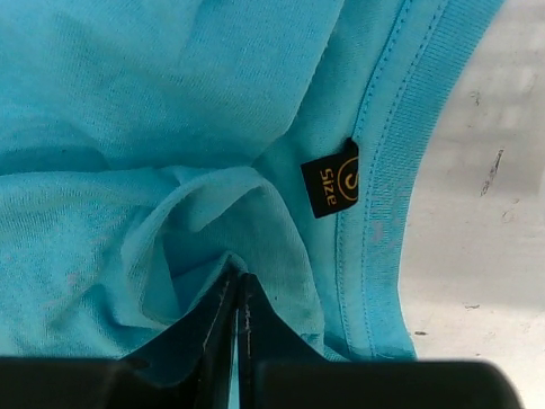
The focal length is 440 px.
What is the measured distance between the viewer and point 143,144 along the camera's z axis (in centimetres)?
11.6

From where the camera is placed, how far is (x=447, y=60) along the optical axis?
0.377 ft

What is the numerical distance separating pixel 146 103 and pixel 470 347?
0.15 meters

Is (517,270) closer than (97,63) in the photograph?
No

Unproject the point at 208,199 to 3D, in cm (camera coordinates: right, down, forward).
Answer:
(-1.6, -0.1, 11.2)

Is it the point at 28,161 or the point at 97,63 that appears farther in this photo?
the point at 28,161

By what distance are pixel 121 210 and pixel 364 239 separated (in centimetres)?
7.4

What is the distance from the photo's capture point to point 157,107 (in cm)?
10.9

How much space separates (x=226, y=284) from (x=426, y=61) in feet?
0.27

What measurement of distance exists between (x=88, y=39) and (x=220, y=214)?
0.05 metres

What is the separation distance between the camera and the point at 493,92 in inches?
4.80

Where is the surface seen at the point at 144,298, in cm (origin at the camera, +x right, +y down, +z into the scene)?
(-3.8, 2.7, 12.7)

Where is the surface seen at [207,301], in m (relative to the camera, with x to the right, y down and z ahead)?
(-0.017, 0.025, 0.114)

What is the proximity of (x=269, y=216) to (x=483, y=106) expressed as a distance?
0.216ft

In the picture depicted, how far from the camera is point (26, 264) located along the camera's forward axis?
4.73 inches

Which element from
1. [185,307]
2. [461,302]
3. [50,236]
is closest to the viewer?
[50,236]

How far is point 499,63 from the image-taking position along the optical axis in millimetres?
118

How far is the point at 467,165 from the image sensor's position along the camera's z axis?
0.13 m

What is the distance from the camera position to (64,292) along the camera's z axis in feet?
0.41

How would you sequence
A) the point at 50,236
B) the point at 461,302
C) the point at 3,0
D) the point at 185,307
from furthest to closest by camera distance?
1. the point at 461,302
2. the point at 185,307
3. the point at 50,236
4. the point at 3,0

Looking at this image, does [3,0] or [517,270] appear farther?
[517,270]

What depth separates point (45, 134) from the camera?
0.12 meters

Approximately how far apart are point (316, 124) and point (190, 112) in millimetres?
33
